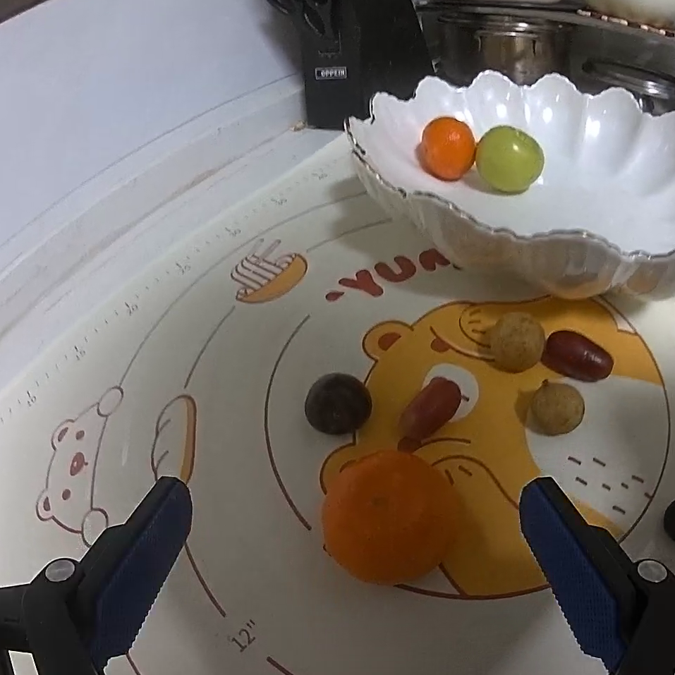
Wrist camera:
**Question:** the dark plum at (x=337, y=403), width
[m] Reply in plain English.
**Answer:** Width-wise, the dark plum at (x=337, y=403) comes in at 0.028 m.

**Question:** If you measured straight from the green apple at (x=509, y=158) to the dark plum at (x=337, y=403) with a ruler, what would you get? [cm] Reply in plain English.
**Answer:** Straight-line distance, the green apple at (x=509, y=158) to the dark plum at (x=337, y=403): 20.4 cm.

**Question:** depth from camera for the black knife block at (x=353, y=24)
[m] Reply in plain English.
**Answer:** The black knife block at (x=353, y=24) sits 0.335 m from the camera.

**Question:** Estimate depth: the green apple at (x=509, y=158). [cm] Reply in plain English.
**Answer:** Relative to the camera, the green apple at (x=509, y=158) sits at a depth of 25.4 cm.

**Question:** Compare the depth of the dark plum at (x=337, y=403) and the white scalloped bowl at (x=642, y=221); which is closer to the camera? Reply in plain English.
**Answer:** Of the dark plum at (x=337, y=403) and the white scalloped bowl at (x=642, y=221), the shallower in depth is the dark plum.

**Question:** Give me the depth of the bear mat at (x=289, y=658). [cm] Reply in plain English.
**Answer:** The estimated depth of the bear mat at (x=289, y=658) from the camera is 12.9 cm.

